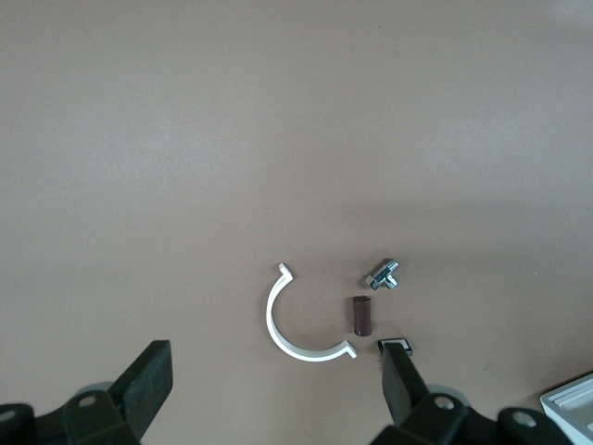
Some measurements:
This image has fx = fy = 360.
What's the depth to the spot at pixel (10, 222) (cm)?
The camera is 57.1 cm from the spot at pixel (10, 222).
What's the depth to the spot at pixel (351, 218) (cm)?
The camera is 59.0 cm from the spot at pixel (351, 218).
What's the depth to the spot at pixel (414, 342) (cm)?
The camera is 62.3 cm from the spot at pixel (414, 342).
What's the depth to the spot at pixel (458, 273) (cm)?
The camera is 60.9 cm from the spot at pixel (458, 273).
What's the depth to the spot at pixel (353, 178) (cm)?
The camera is 58.1 cm from the spot at pixel (353, 178).
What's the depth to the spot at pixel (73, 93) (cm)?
The camera is 54.8 cm from the spot at pixel (73, 93).
